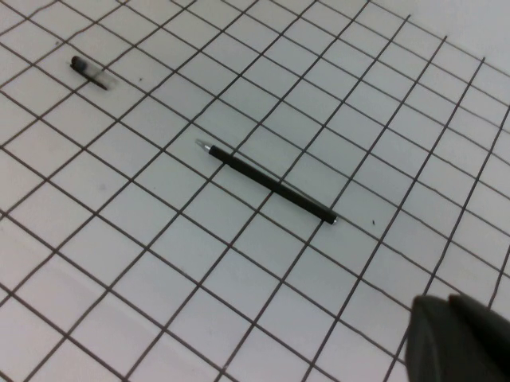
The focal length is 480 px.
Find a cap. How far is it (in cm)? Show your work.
Position in the image: (90, 71)
Endpoints: (71, 59), (114, 86)
Apparent size = sqrt((114 - 71)^2 + (86 - 59)^2) = 51 px
Real size ≈ 4.6 cm
Distance from the camera = focal length * real size / apparent size = 480 * 4.6 / 51 = 43.3 cm
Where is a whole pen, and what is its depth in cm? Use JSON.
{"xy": [268, 181], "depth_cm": 42.2}
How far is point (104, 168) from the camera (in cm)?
40.4
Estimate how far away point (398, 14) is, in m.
0.57
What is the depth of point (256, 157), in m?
0.44
